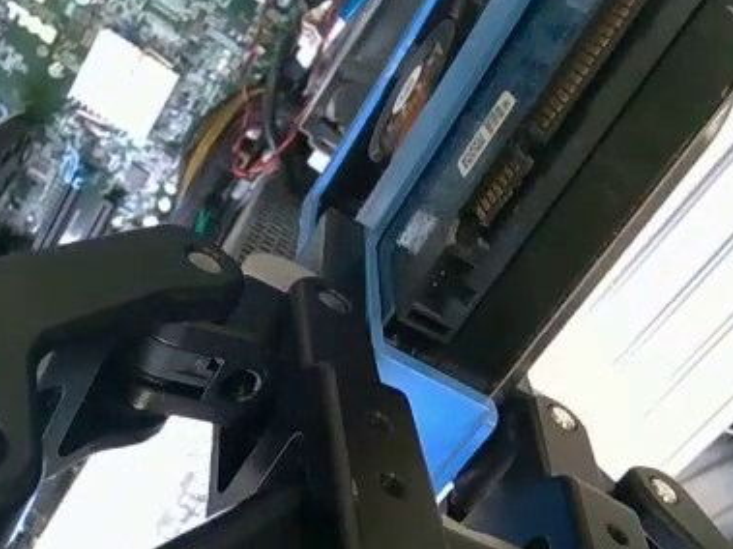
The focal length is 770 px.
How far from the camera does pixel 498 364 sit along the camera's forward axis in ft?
0.413

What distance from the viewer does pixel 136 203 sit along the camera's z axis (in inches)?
17.48

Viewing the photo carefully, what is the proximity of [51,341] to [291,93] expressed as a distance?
0.982ft

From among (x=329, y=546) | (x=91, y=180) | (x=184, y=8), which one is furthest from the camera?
(x=91, y=180)

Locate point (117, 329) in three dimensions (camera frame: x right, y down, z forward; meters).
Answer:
(-0.029, 0.007, 0.090)

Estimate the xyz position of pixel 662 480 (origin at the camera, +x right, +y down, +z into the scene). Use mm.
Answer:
(45, 31, 114)

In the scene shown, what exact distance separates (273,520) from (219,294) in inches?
1.40

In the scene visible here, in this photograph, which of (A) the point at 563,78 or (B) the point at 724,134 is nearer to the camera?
(A) the point at 563,78

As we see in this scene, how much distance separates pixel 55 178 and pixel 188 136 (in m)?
0.083

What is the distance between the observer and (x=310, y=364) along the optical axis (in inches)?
3.76

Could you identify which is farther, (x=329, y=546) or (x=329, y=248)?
(x=329, y=248)

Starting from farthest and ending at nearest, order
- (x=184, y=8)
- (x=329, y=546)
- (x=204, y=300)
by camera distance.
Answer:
1. (x=184, y=8)
2. (x=204, y=300)
3. (x=329, y=546)

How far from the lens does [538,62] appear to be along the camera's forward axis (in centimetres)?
12.4

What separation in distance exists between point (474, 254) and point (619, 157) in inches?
1.05

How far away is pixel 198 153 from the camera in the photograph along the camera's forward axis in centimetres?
36.3

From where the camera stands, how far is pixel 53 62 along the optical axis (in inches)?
16.22

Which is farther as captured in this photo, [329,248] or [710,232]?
[710,232]

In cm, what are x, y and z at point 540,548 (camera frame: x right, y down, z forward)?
(2.3, 3.6, 9.9)

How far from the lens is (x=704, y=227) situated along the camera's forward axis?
0.467 metres

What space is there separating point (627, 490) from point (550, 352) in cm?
40.3

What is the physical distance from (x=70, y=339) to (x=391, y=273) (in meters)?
0.065

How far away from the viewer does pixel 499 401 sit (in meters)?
0.128

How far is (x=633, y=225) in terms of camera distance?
120mm
